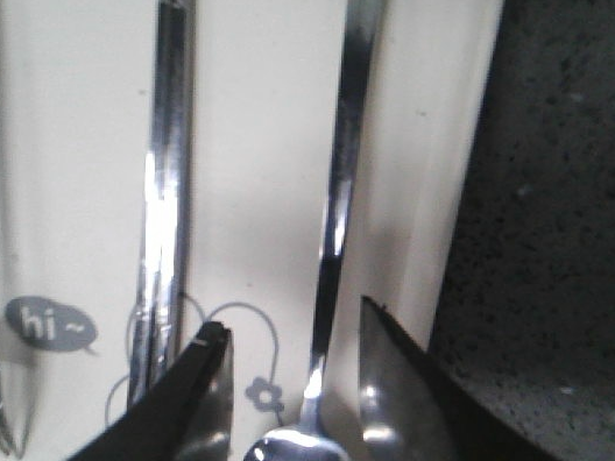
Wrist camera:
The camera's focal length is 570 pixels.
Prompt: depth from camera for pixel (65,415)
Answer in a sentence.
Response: The estimated depth of pixel (65,415) from the camera is 188 mm.

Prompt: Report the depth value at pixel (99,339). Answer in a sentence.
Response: The distance between the lens and pixel (99,339) is 179 mm.

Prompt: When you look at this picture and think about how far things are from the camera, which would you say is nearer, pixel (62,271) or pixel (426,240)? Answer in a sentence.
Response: Comparing pixel (62,271) with pixel (426,240), the nearer to the camera is pixel (426,240).

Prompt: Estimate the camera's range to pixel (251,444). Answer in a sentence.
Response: The distance between the lens and pixel (251,444) is 177 mm.

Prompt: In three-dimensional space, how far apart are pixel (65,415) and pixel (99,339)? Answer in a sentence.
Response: Measured in 3D, the distance from pixel (65,415) to pixel (99,339) is 31 mm.

